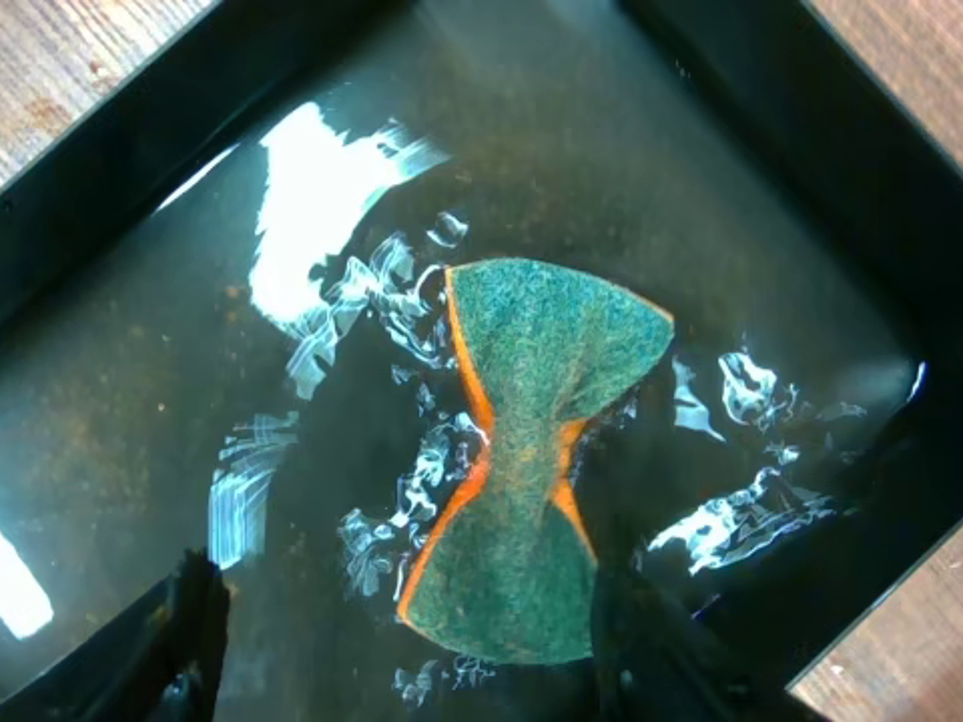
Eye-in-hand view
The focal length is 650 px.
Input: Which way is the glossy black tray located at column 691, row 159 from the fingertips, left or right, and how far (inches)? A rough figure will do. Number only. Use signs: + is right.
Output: +3
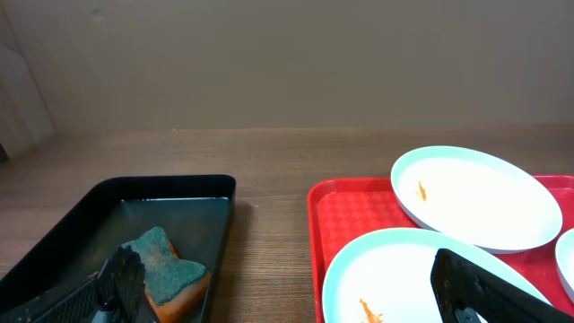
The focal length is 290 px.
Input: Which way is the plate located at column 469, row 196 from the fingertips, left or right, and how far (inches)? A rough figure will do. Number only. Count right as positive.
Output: +9
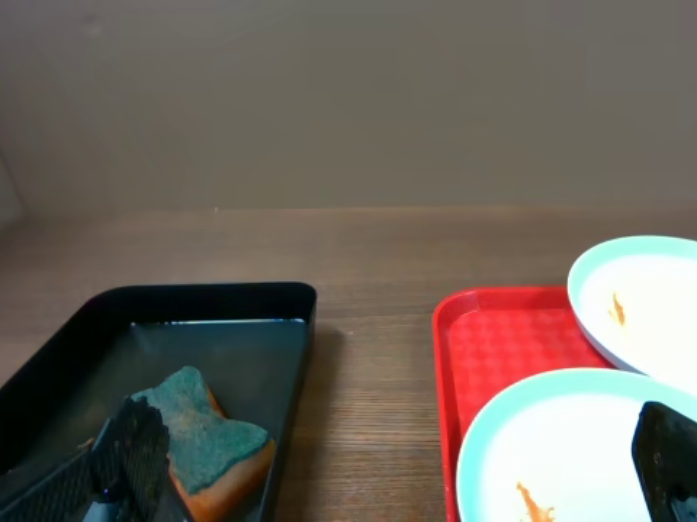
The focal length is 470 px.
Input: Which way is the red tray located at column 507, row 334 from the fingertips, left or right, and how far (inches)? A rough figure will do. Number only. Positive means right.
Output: +3
